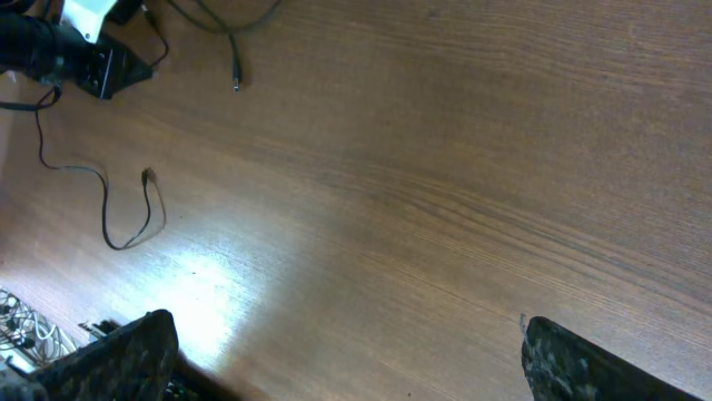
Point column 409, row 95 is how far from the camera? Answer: 0.398 m
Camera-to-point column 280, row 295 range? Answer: 0.451 m
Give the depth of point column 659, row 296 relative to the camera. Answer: 0.312 m
